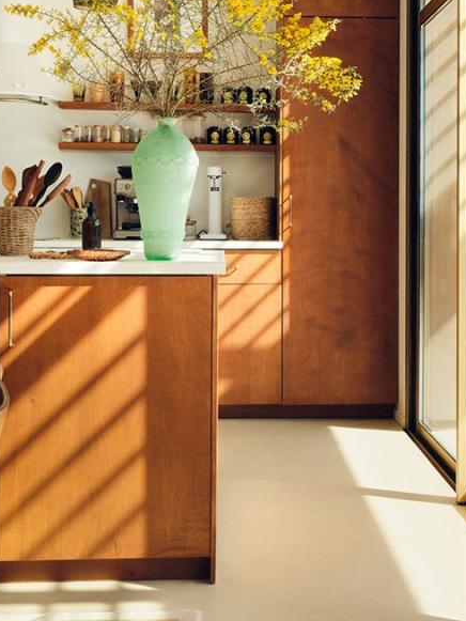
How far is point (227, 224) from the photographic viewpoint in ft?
20.1

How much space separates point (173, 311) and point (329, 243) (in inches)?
103

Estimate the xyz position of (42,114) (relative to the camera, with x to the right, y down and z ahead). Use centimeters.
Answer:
(-119, -122, 617)

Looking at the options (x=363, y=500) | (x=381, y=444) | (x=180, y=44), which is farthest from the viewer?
(x=381, y=444)

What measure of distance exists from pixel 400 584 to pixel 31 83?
3797 mm

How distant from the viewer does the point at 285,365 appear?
5.71m

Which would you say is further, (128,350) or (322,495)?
(322,495)

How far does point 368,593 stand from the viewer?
10.2 ft

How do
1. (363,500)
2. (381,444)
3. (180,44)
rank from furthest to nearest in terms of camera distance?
(381,444) > (363,500) > (180,44)

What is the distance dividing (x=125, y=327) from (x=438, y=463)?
2.09 meters

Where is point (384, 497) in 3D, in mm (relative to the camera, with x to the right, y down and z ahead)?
(627, 766, 4133)

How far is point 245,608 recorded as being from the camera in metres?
3.01

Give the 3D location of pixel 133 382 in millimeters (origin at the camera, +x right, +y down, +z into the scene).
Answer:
(-309, 219, 3166)

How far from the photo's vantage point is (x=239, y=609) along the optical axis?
118 inches

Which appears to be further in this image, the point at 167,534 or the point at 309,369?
the point at 309,369

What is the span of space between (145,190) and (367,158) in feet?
8.41

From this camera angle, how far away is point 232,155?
621 cm

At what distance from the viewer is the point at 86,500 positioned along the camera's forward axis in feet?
10.5

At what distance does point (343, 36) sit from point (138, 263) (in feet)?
9.44

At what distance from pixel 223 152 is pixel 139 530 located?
3.42 metres

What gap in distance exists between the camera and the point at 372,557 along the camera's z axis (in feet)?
11.2

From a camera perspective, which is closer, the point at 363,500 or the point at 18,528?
the point at 18,528

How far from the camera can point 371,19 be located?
549 cm
